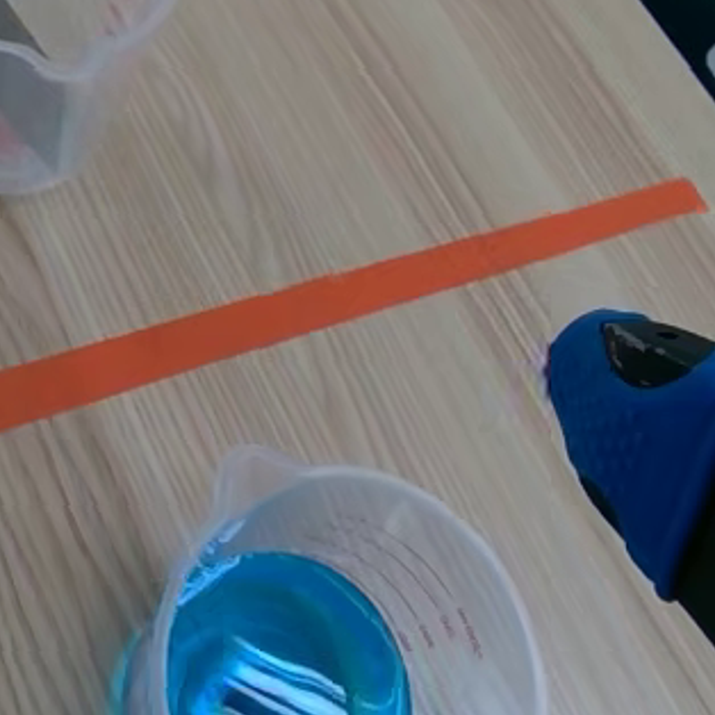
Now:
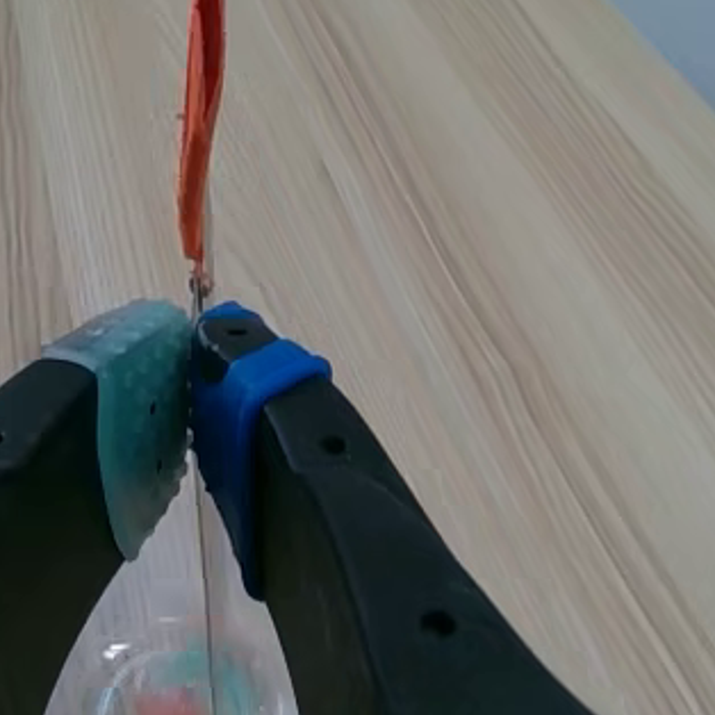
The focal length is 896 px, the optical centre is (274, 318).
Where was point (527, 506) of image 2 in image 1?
[284, 4]
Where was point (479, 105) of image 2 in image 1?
out of view
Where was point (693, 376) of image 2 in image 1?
out of view
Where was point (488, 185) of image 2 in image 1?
out of view
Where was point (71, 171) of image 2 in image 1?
out of view
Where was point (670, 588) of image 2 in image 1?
[393, 66]
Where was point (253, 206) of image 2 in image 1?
out of view
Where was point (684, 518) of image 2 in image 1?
[404, 23]
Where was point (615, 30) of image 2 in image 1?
out of view
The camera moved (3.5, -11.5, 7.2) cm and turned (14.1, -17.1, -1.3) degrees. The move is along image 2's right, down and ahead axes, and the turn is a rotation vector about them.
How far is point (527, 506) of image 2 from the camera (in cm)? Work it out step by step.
Match in image 1: (284, 4)
Lens distortion: small
With the camera's turn undone = (284, 4) rotated by (-14.1, 17.1, 1.3) degrees = (559, 232)
Shift in y = 232 − 506 = -274 px
Pixels from centre = 232 − 318 = -86 px
Depth = (focal length × move down − pixels from centre × move ahead) / shift = (896 × (-11.5) − (-86) × 7.2) / (-274) = (-10304 − (-619.2)) / (-274) = -9684.8 / (-274) = 35.3 cm
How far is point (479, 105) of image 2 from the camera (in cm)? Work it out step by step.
Match in image 1: out of view, so can't triangulate
Depth by eye ≈ 51.2 cm
